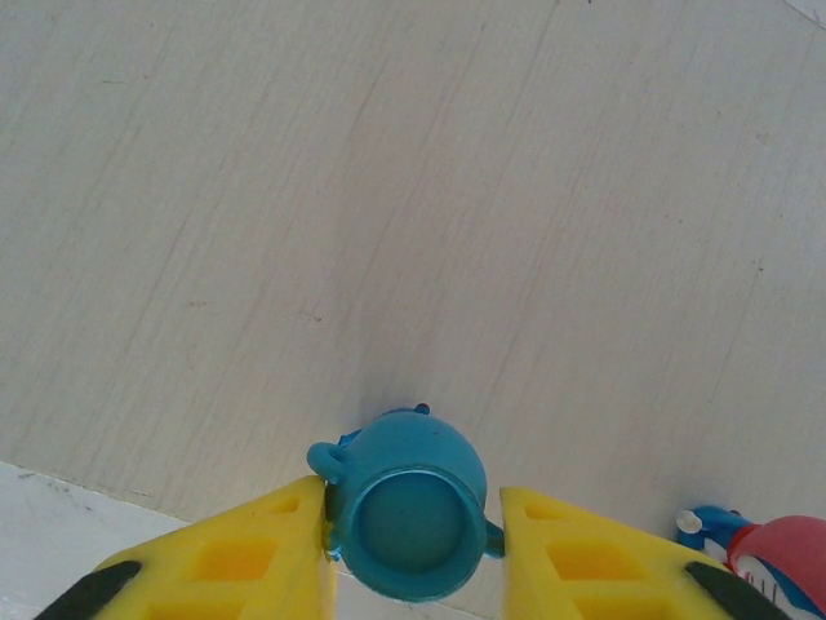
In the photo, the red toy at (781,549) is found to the right of the gripper.
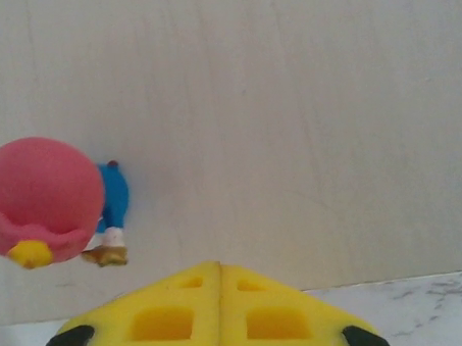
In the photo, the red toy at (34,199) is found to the left of the gripper.
